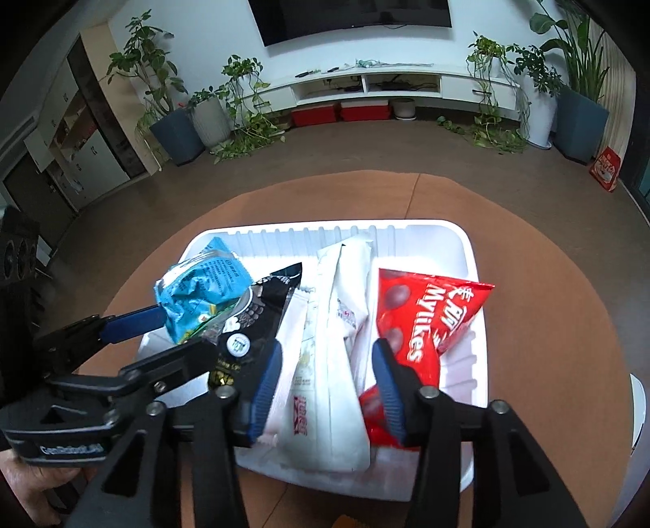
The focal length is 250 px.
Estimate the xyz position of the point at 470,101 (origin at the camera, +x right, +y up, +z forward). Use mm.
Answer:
(873, 1095, 1021)

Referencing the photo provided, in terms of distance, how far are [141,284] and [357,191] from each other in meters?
0.303

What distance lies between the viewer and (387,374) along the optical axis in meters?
0.088

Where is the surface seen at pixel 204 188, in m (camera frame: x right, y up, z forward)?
(-0.778, 0.601, 1.373)

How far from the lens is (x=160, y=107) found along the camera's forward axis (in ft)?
4.355

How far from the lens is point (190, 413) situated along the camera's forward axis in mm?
64

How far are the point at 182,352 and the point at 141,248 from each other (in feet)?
5.090

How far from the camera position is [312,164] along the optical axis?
1215 millimetres

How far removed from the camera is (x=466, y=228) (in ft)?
0.683

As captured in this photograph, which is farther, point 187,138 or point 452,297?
point 187,138

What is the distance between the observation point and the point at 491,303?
162 mm

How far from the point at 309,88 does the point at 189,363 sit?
73.79 inches

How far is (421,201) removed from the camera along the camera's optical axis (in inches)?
9.50

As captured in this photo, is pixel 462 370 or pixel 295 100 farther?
pixel 295 100

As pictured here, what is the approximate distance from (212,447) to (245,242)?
0.687 feet

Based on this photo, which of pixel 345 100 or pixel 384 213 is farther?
pixel 345 100

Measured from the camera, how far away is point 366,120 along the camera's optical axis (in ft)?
4.733
